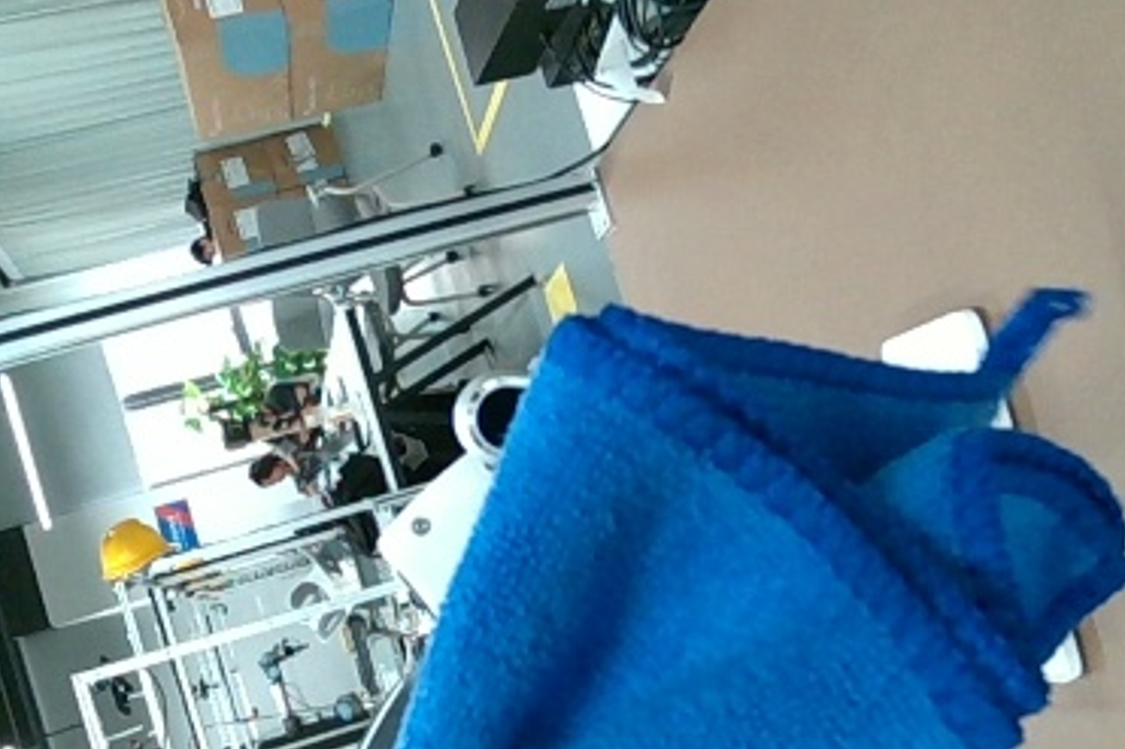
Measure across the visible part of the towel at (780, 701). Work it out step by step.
True size ≈ 7.6 cm
Endpoints: (435, 643), (1018, 742)
Size in the image = √((1018 − 435)² + (742 − 643)²) = 591 px
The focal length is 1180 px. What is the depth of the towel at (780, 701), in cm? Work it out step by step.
Depth = focal length × true size ÷ size in the image = 1180 × 7.6 ÷ 591 = 15.2 cm
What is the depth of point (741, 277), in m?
1.038
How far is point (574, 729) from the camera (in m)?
0.157
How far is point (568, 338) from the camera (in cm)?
15.2
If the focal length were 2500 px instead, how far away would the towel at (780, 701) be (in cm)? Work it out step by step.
Depth = focal length × true size ÷ size in the image = 2500 × 7.6 ÷ 591 = 32.1 cm
